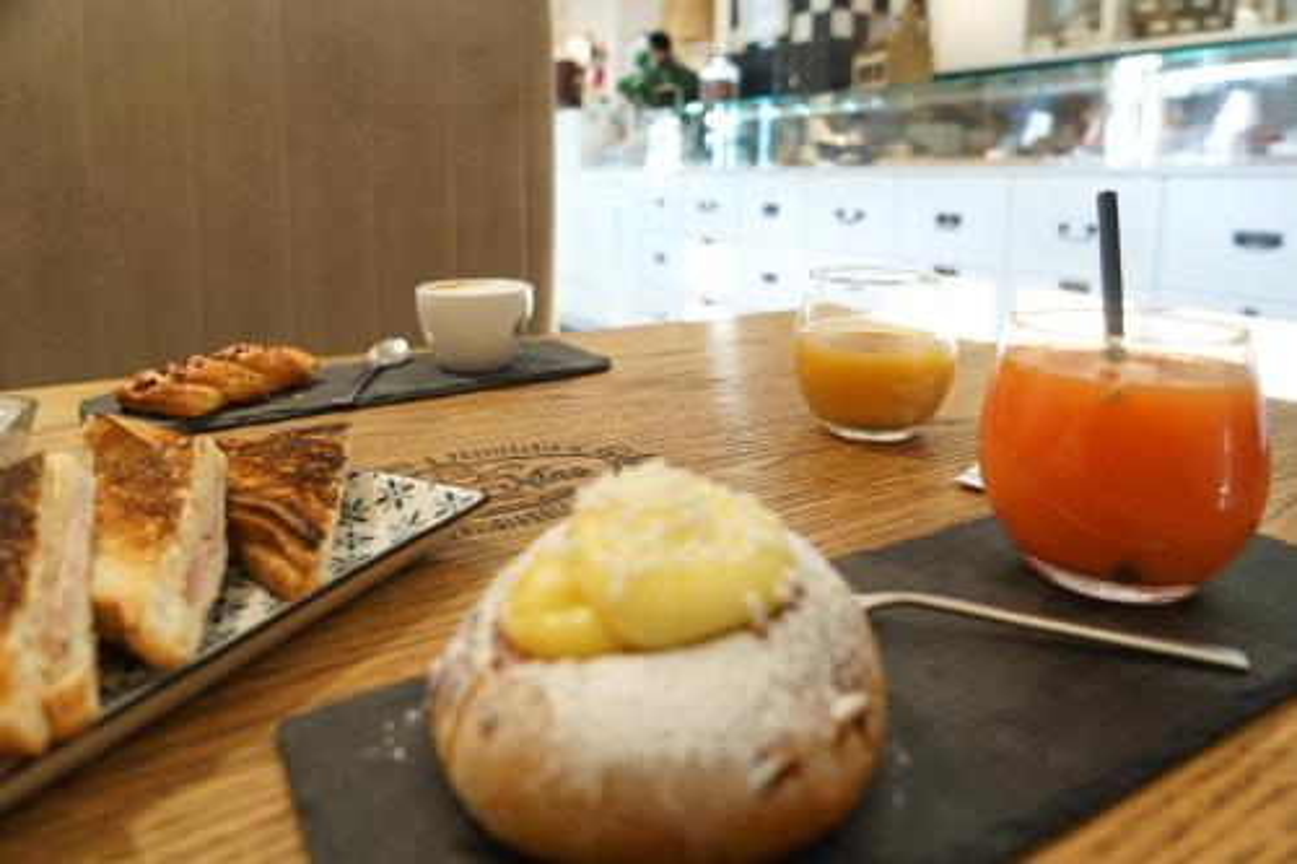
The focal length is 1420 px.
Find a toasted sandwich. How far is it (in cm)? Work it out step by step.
Pixel: (156, 538)
Edge pixels: (149, 426), (162, 668)
Apparent size = sqrt((162 - 149)^2 + (668 - 426)^2) = 242 px
Real size: about 8.0 cm
Distance = focal length * real size / apparent size = 1420 * 8.0 / 242 = 46.9 cm
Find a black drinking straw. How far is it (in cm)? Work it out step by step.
Pixel: (1111, 265)
Edge pixels: (1108, 190), (1114, 338)
Apparent size = sqrt((1114 - 1108)^2 + (338 - 190)^2) = 148 px
Real size: about 5.4 cm
Distance = focal length * real size / apparent size = 1420 * 5.4 / 148 = 51.8 cm
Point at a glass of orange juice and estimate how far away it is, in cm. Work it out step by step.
Pixel: (1124, 450)
Edge pixels: (1015, 315), (1220, 569)
Apparent size = sqrt((1220 - 1015)^2 + (569 - 315)^2) = 326 px
Real size: about 11.1 cm
Distance = focal length * real size / apparent size = 1420 * 11.1 / 326 = 48.3 cm
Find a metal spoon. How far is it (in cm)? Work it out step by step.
Pixel: (1064, 629)
Edge pixels: (857, 598), (1246, 660)
Apparent size = sqrt((1246 - 857)^2 + (660 - 598)^2) = 394 px
Real size: about 12.3 cm
Distance = focal length * real size / apparent size = 1420 * 12.3 / 394 = 44.3 cm
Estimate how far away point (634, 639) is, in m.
0.360
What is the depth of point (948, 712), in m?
0.417
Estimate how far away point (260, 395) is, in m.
0.795
